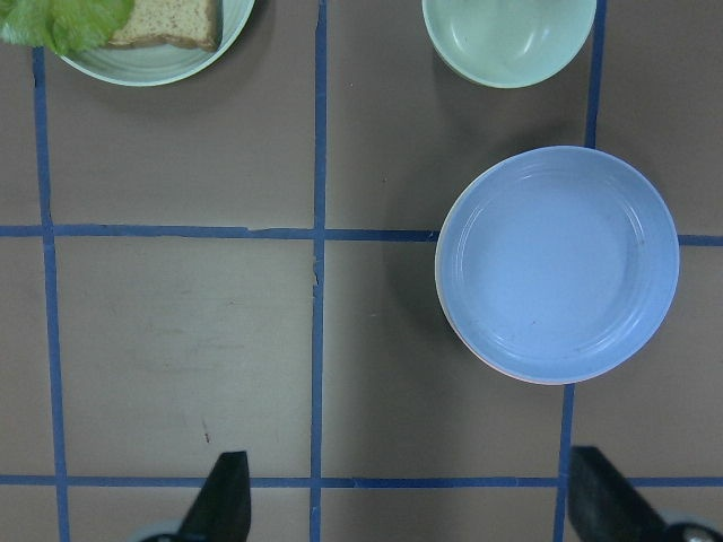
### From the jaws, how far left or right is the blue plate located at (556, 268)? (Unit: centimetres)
Roughly 16.0 cm to the right.

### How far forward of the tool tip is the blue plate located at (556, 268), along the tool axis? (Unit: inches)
12.8 in along the approach axis.

